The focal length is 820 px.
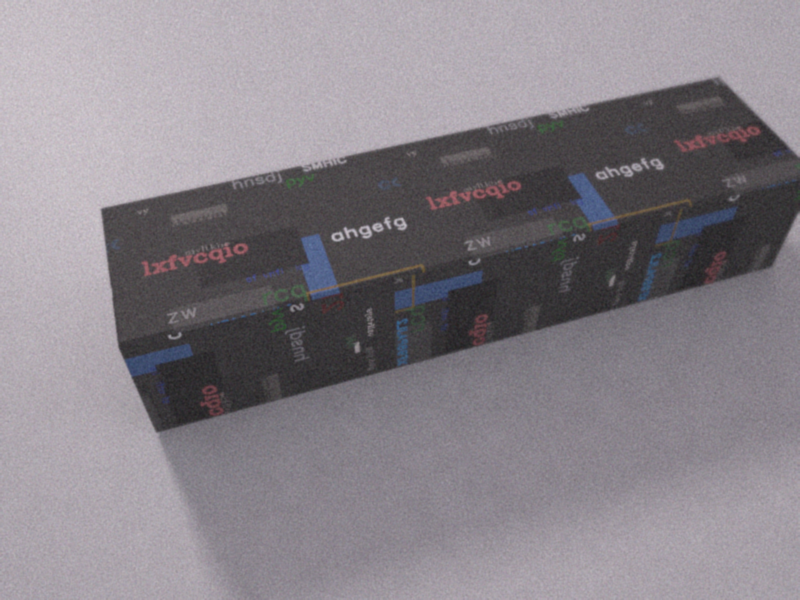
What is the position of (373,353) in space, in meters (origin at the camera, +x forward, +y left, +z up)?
(0.211, 0.007, -0.014)

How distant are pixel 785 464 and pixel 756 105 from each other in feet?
0.486

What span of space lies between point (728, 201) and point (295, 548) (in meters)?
0.138

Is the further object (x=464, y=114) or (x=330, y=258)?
(x=464, y=114)

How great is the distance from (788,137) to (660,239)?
0.103 m

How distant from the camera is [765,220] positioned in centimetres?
22.2

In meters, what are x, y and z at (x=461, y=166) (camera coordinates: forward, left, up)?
(0.217, -0.016, 0.035)

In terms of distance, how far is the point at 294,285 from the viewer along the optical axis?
19.0 cm

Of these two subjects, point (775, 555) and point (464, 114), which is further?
point (464, 114)

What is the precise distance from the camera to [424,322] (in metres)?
0.208

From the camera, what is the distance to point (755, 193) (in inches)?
8.34

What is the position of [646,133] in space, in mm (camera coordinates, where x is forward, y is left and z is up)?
(225, -68, 46)

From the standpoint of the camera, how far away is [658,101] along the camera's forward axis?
235mm

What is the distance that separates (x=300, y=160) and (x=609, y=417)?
0.439 feet

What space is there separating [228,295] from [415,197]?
5.4 cm

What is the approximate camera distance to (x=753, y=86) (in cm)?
30.1

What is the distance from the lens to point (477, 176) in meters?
0.214

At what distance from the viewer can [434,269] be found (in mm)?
194

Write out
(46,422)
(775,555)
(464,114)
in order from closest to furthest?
(775,555) → (46,422) → (464,114)

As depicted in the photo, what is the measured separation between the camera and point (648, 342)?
0.225 m

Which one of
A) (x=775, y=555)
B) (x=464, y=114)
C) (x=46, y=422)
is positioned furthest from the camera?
(x=464, y=114)

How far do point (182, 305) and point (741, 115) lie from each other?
16.1cm
